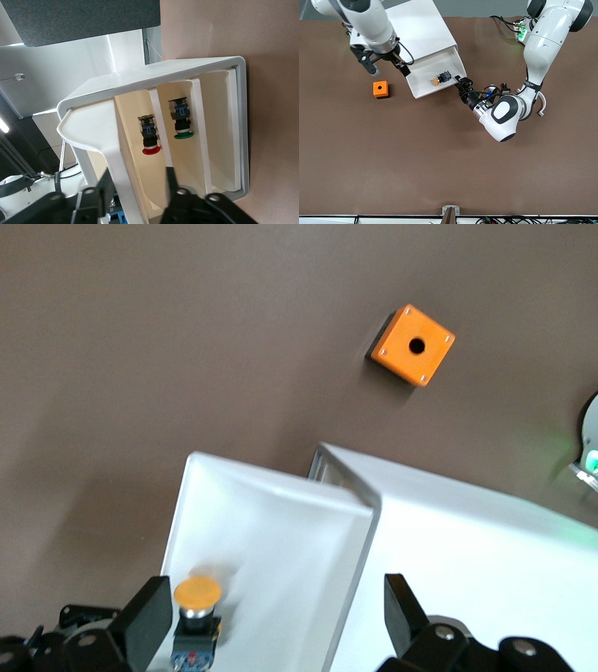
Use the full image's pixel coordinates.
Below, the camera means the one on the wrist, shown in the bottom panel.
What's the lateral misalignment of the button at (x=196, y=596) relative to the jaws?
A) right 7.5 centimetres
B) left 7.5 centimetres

B

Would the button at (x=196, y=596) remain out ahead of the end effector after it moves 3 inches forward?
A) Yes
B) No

A

